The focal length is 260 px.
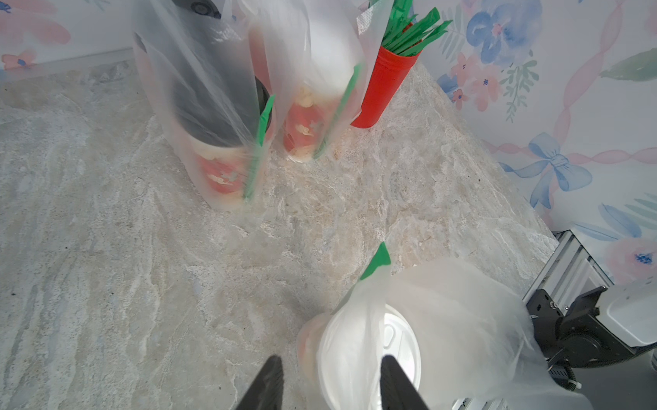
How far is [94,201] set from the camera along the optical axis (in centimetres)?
34.1

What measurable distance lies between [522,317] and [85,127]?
30.10 inches

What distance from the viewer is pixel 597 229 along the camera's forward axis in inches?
22.36

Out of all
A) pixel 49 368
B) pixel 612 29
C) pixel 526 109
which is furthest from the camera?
pixel 526 109

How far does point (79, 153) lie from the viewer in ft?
1.172

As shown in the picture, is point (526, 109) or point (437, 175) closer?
point (437, 175)

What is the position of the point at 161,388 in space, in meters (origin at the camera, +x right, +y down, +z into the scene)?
(-0.187, 0.195, 0.289)

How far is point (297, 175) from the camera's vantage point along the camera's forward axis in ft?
1.459

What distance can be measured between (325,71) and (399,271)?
0.310 meters

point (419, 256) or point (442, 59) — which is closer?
point (419, 256)

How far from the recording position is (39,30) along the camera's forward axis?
0.379m

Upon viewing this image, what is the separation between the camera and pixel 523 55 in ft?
1.831

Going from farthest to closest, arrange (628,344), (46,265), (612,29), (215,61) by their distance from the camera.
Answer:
(612,29), (628,344), (46,265), (215,61)

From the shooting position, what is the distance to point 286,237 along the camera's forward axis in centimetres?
39.9

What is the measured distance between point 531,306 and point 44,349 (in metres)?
0.728

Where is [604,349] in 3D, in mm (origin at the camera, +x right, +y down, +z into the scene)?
(397, 195, 351)

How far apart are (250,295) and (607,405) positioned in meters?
0.683

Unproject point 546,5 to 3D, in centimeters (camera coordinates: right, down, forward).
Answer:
(41.8, -35.7, 50.2)

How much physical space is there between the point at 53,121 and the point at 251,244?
301 millimetres

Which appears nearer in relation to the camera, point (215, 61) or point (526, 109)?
point (215, 61)

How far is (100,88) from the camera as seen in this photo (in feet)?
1.315

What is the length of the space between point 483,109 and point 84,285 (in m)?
0.827

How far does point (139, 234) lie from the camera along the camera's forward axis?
34.1 cm
